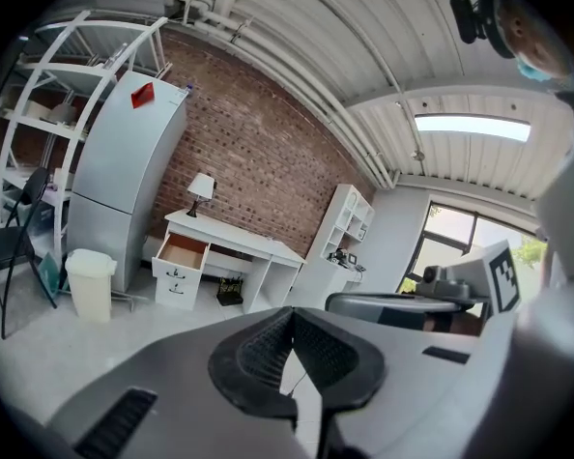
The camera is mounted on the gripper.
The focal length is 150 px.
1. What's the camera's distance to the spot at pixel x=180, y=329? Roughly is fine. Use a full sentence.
Along the camera's viewing axis, the spot at pixel x=180, y=329 is 81 cm out.
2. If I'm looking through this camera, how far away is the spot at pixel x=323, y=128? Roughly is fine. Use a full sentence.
From the lens, the spot at pixel x=323, y=128 is about 188 cm away.
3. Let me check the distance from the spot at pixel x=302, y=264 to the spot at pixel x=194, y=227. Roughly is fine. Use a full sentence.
A string stretched from the spot at pixel x=302, y=264 to the spot at pixel x=194, y=227 would measure 177 cm.
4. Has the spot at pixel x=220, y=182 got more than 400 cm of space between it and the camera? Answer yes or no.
no
